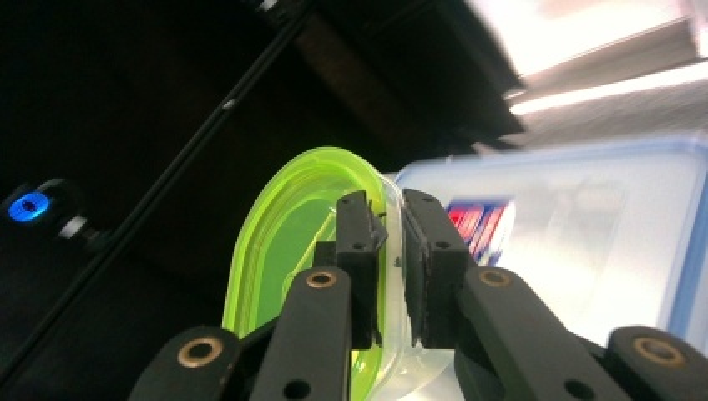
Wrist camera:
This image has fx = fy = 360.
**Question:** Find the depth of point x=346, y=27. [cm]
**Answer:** That's 135.5 centimeters.

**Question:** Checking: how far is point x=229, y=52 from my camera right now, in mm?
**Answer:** 1225 millimeters or so.

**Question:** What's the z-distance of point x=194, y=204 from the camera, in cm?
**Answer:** Point x=194, y=204 sits about 115.0 centimeters away.

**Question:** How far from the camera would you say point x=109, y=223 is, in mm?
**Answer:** I'd say 1007 millimeters.

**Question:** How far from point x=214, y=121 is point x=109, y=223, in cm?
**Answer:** It's about 42.2 centimeters.

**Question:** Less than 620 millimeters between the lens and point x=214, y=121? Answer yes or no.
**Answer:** No.

